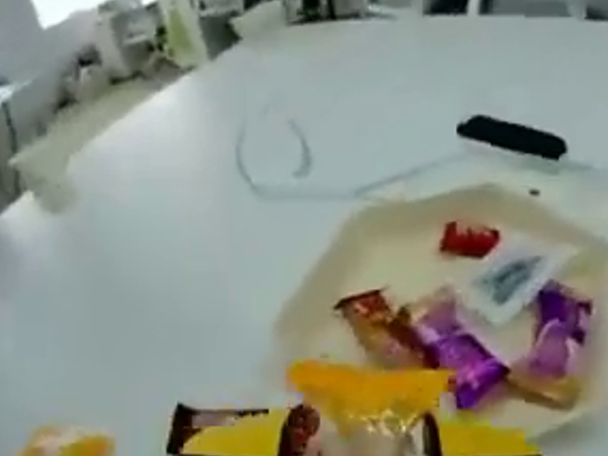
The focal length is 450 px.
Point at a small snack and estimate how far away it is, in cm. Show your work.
Location: (385, 335)
Edges: (362, 347), (406, 317)
Span in pixels = sqrt((406 - 362)^2 + (347 - 317)^2) = 53 px
Real span ≈ 3.2 cm
Depth = focal length * real span / span in pixels = 450 * 3.2 / 53 = 27.2 cm
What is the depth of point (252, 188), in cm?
45.3
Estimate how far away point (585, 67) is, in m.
0.562
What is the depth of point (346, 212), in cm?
39.2
